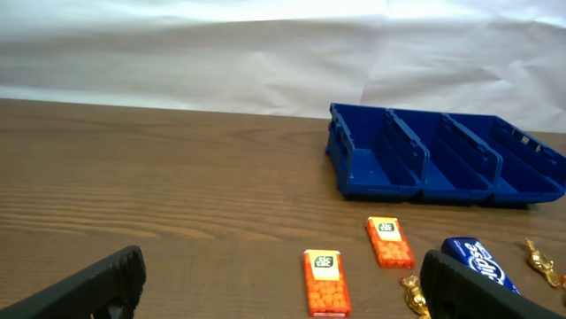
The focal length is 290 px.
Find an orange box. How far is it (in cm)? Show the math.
Pixel: (327, 291)
Endpoints: (306, 285), (345, 281)
Size in the image = sqrt((345 - 306)^2 + (285 - 281)^2) = 39 px
Real size: about 3.7 cm
Depth = focal length * real size / size in the image = 290 * 3.7 / 39 = 27.5 cm
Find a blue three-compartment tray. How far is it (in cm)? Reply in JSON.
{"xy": [416, 154], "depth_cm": 37.7}
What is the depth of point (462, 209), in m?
0.399
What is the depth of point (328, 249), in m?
0.322
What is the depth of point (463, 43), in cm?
54.8
